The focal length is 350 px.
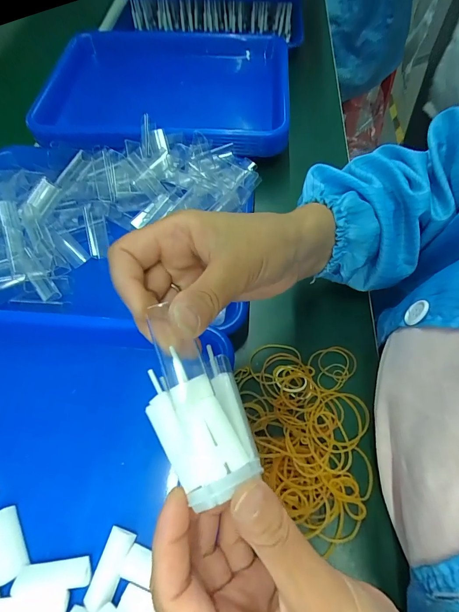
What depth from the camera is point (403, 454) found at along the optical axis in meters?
0.23

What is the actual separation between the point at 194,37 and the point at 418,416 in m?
0.58

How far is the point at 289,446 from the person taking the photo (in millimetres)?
272

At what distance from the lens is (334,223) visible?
0.24 m

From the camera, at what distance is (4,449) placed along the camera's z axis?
283 millimetres

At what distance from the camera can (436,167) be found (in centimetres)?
29.7

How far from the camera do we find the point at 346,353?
0.33 m

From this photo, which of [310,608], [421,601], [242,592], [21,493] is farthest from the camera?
[21,493]

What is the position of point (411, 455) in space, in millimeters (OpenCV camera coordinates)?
(114, 94, 217)

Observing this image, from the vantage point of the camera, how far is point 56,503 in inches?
10.52

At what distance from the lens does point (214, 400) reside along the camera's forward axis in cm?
16.4

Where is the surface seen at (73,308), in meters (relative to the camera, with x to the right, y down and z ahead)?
(-0.159, 0.002, 0.352)

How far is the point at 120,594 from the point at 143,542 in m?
0.03

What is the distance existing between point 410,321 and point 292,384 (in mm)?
113

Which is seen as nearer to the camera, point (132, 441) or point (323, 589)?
point (323, 589)

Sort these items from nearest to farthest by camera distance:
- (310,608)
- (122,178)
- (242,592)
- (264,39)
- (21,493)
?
(310,608) < (242,592) < (21,493) < (122,178) < (264,39)

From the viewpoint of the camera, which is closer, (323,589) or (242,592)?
(323,589)

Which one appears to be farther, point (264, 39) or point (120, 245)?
point (264, 39)

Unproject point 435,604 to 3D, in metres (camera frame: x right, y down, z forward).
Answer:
(0.111, 0.161, 0.186)

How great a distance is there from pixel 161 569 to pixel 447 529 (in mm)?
149

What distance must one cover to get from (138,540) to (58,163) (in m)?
0.42

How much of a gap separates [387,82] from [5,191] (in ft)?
4.76

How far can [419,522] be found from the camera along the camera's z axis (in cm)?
20.1
